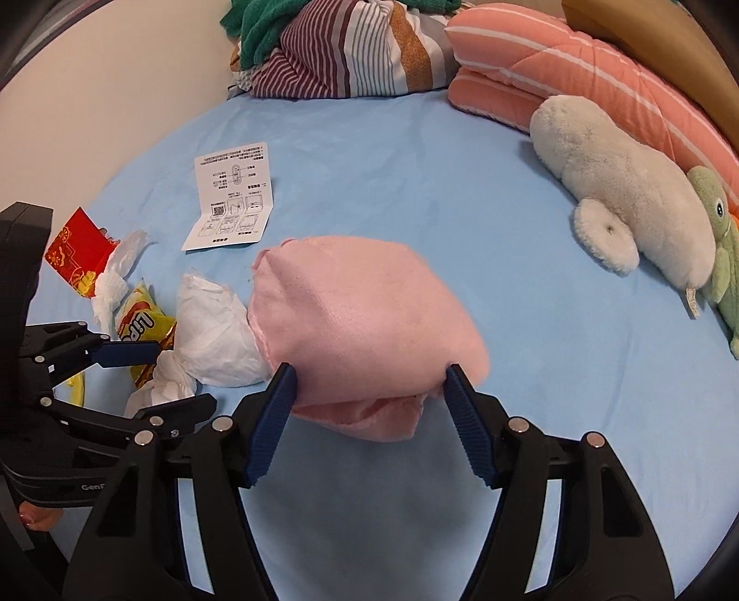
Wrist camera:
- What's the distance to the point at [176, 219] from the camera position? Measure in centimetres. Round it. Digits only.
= 27
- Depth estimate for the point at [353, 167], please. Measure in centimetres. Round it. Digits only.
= 29
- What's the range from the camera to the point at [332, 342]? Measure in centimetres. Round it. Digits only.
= 11
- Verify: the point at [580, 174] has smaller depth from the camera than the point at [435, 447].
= No.
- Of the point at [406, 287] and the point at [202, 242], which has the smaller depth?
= point at [406, 287]
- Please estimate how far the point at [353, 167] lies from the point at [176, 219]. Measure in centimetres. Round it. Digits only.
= 22
